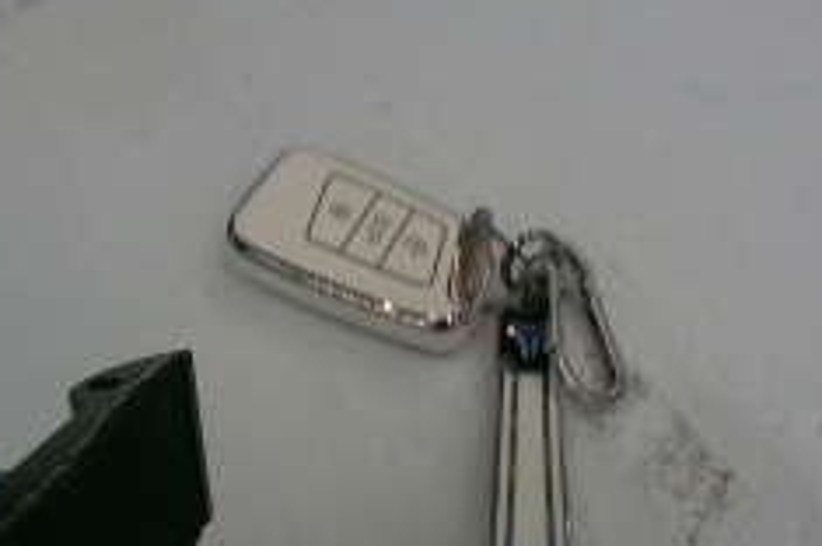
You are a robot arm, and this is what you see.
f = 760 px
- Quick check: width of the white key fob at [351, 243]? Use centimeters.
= 3.9
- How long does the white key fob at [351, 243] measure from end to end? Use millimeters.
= 64
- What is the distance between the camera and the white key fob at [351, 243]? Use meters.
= 0.185
